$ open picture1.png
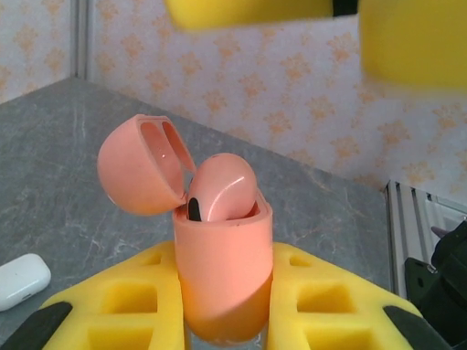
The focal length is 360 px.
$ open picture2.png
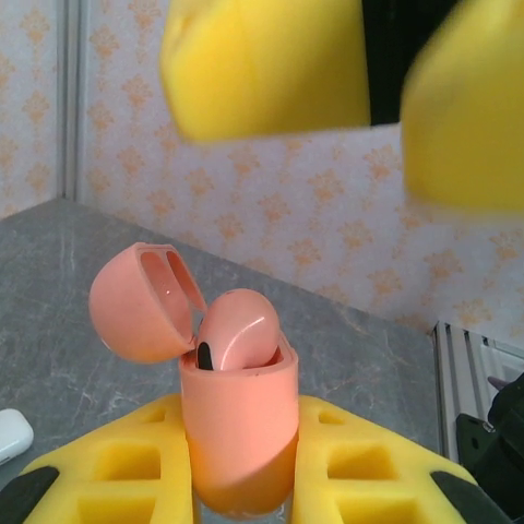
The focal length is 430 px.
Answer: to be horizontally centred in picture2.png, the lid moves right.
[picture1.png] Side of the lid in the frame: left.
